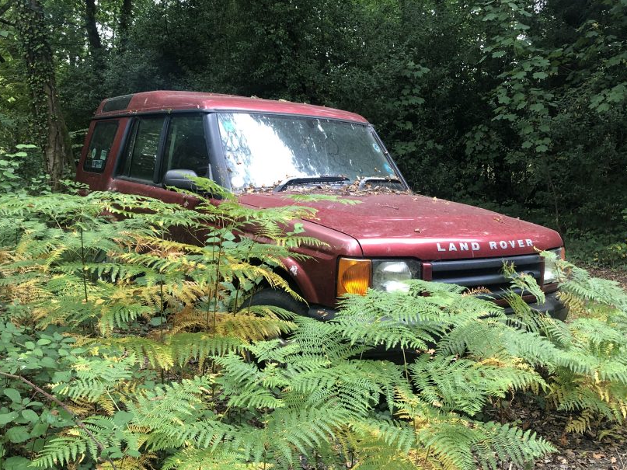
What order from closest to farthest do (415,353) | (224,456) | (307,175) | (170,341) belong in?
(224,456) → (170,341) → (415,353) → (307,175)

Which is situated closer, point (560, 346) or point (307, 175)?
point (560, 346)

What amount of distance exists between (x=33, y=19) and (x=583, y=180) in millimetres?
10544

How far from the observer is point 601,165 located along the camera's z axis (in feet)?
32.6

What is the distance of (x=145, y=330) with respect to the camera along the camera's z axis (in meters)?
3.40

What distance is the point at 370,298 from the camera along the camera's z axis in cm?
251

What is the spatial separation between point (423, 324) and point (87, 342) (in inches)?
64.3

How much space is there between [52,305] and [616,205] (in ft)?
33.9

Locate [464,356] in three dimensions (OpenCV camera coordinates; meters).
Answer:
(0.87, 0.71, 2.99)

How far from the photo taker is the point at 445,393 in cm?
220

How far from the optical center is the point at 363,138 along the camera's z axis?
5.00m

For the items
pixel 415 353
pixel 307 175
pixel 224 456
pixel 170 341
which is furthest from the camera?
pixel 307 175

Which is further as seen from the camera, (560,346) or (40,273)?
(560,346)

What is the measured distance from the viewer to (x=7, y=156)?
16.0ft

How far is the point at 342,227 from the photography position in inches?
123

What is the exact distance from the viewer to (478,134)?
11351 mm

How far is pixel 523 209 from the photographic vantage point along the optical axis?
37.2 ft

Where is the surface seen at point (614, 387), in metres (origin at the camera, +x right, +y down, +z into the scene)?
(1.93, 0.98, 3.35)

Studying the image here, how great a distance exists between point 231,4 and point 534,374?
12545mm

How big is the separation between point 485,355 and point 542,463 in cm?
106

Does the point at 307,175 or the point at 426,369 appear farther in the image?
the point at 307,175

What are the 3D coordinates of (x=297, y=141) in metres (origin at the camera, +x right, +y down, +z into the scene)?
(-0.14, -0.80, 4.42)

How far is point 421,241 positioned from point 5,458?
238cm
